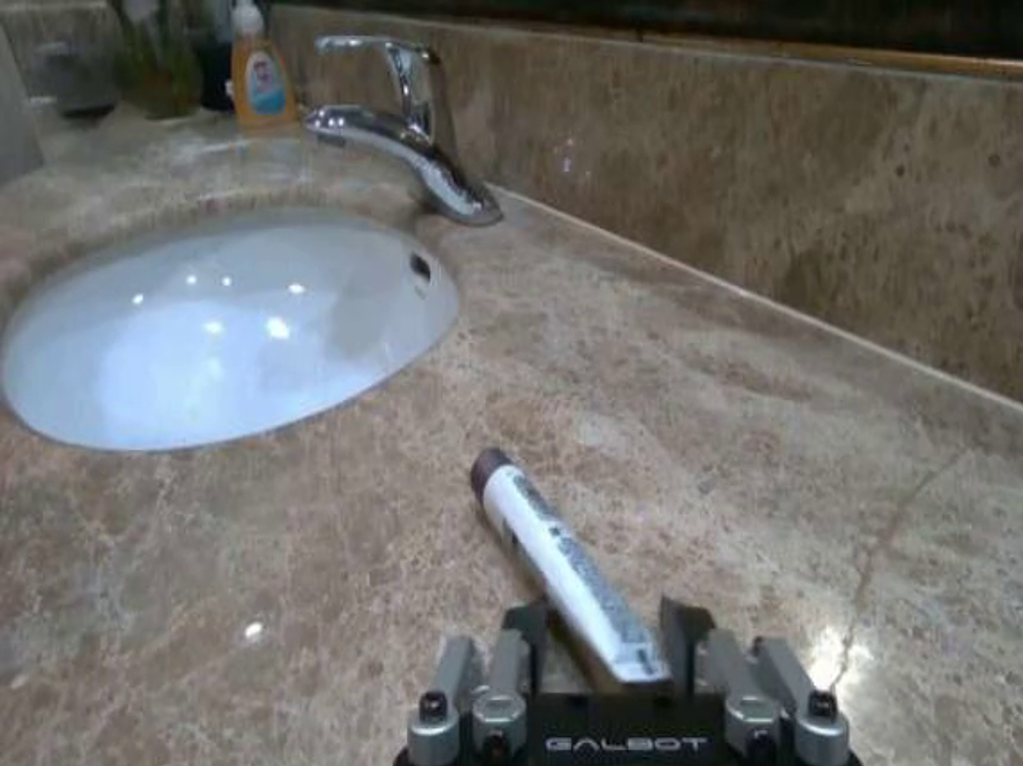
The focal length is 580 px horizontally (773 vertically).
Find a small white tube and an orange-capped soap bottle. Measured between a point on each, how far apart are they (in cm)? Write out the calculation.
Small white tube: pixel (593, 607), depth ~ 21.7 cm
Orange-capped soap bottle: pixel (263, 93), depth ~ 91.6 cm
Gap across the image ~ 68.2 cm
Depth gap = 91.6 - 21.7 = 69.9 cm
Straight-line distance = sqrt(gap across the image**2 + depth gap**2) = sqrt(68.2**2 + 69.9**2) = 97.7 cm
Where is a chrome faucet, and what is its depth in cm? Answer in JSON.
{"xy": [418, 134], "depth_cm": 56.1}
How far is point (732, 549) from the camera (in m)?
0.26
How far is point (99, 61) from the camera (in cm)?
100.2
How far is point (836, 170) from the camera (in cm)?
37.0
